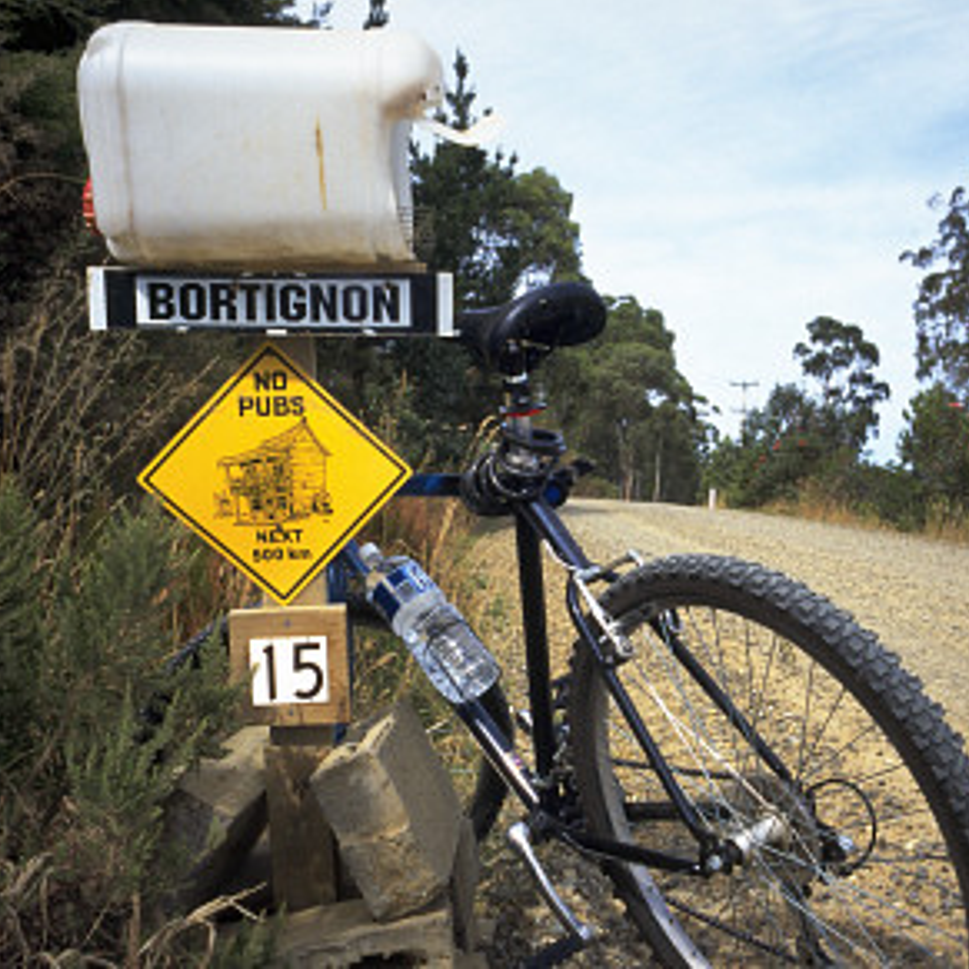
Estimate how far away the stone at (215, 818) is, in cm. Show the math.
Edge pixels: (263, 728), (181, 909)
Physical span ≈ 42.4 cm
Apparent span = √((263 − 181)² + (909 − 728)²) = 199 px
Focal length ≈ 980 px
Distance = focal length × physical span ÷ apparent span = 980 × 42.4 ÷ 199 = 208.8 cm
